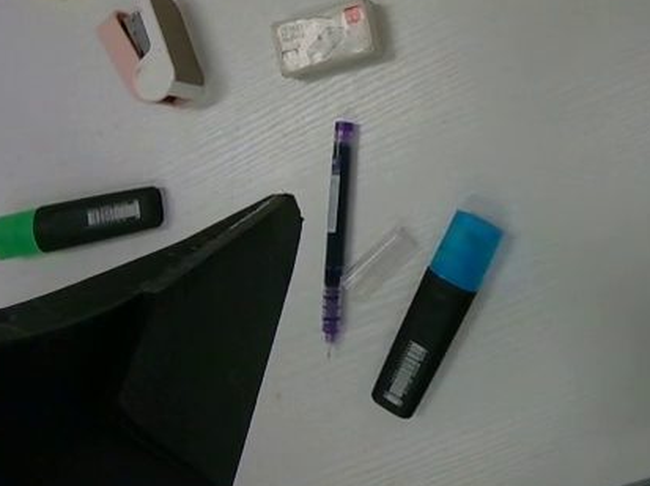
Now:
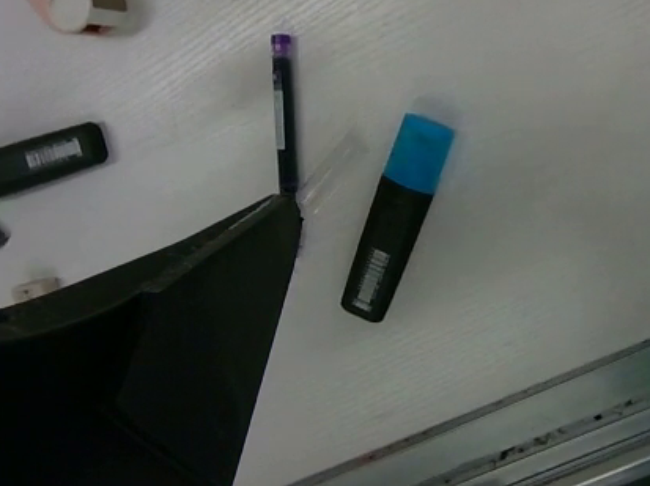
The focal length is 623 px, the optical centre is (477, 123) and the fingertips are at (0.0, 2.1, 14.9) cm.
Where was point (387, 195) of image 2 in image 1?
[430, 289]
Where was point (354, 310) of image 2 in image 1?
[385, 403]
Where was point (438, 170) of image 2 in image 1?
[482, 269]
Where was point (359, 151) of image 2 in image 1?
[408, 242]
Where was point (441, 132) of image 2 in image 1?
[489, 232]
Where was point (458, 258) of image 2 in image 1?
[493, 361]
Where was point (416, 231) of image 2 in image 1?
[454, 329]
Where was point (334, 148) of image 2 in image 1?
[383, 236]
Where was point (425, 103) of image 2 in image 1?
[476, 201]
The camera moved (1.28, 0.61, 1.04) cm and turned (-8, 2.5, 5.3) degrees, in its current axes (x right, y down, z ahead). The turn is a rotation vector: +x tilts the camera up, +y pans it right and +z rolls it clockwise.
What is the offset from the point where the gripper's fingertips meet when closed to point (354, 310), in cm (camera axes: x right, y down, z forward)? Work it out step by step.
Same point in image 1: (385, 403)
Lens distortion: small
Corrected for the turn = (385, 403) rotated by (8, -2.5, -5.3) degrees = (384, 314)
Disparity in x = 384 − 354 = 30 px
Pixels from centre = 384 − 477 = -93 px
Depth = (focal length × move right − pixels from centre × move ahead) / disparity = (623 × 1.28 − (-93) × 1.04) / 30 = (797.44 − (-96.72)) / 30 = 894.16 / 30 = 29.8 cm
Right of the camera = (x − centre x) × depth / focal length = (354 − 477) × 29.8 / 623 = -5.9 cm
Down from the camera = (y − centre y) × depth / focal length = (310 − 123) × 29.8 / 623 = 8.9 cm
From the fingertips = (right, down, depth) − fingertips = (-5.9, 8.9, 29.8) − (0.0, 2.1, 14.9) = (-5.9, 6.8, 14.9) cm
If I closed now, would that point be between the fingertips? no
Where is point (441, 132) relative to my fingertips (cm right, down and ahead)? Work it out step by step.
Same point in image 1: (489, 232)
Lens distortion: small
Corrected for the turn = (489, 232) rotated by (8, -2.5, -5.3) degrees = (468, 144)
Disparity in x = 468 − 441 = 27 px
Pixels from centre = 468 − 477 = -9 px
Depth = (focal length × move right − pixels from centre × move ahead) / disparity = (623 × 1.28 − (-9) × 1.04) / 27 = (797.44 − (-9.36)) / 27 = 806.8 / 27 = 29.9 cm
Right of the camera = (x − centre x) × depth / focal length = (441 − 477) × 29.9 / 623 = -1.7 cm
Down from the camera = (y − centre y) × depth / focal length = (132 − 123) × 29.9 / 623 = 0.4 cm
From the fingertips = (right, down, depth) − fingertips = (-1.7, 0.4, 29.9) − (0.0, 2.1, 14.9) = (-1.7, -1.7, 15.0) cm
If I closed now, would that point be between the fingertips? no
